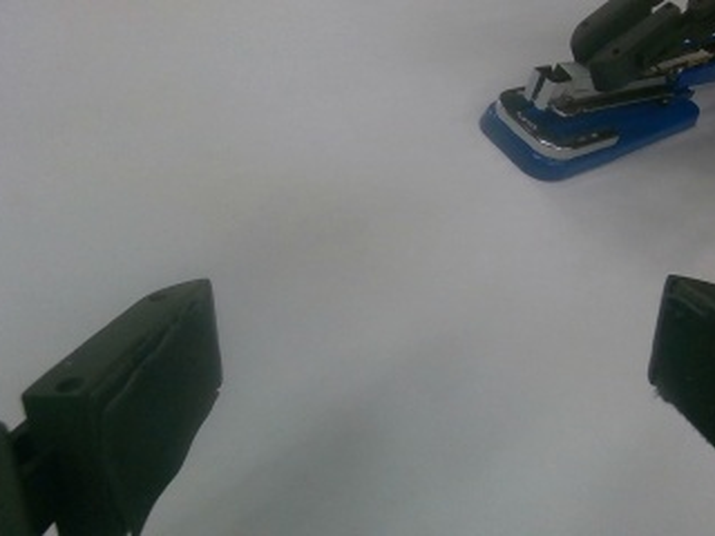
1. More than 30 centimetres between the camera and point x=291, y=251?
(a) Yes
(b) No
b
